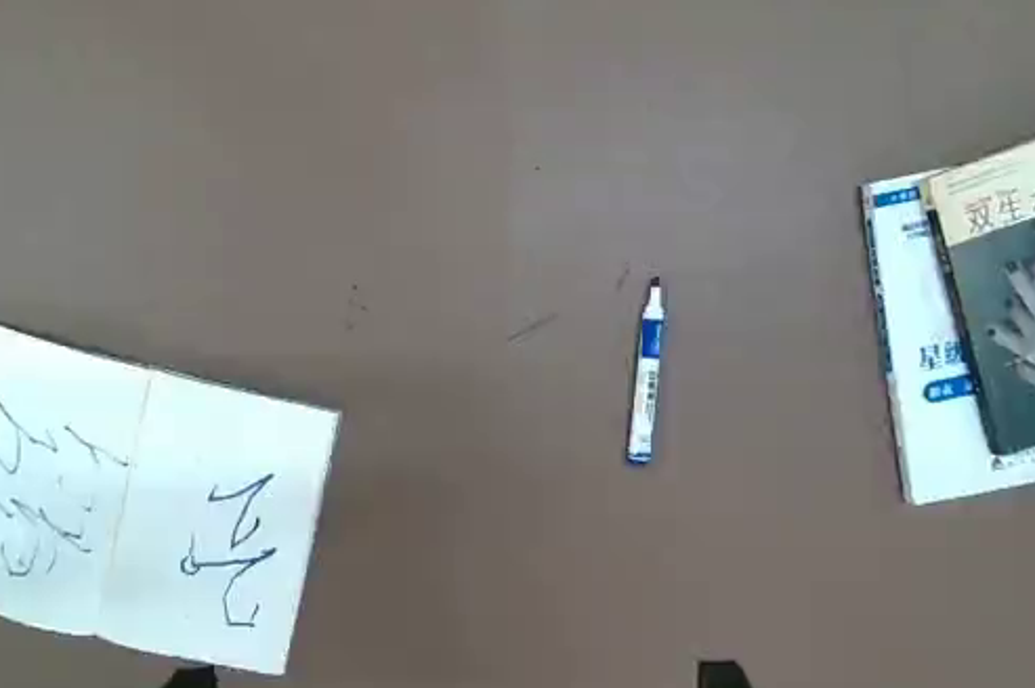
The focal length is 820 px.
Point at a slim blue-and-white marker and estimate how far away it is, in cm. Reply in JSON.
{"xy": [656, 317], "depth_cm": 58.1}
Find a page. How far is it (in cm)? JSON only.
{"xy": [34, 426], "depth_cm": 59.2}
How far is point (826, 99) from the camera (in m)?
0.570
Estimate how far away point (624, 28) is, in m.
0.563
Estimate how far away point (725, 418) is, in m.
0.600
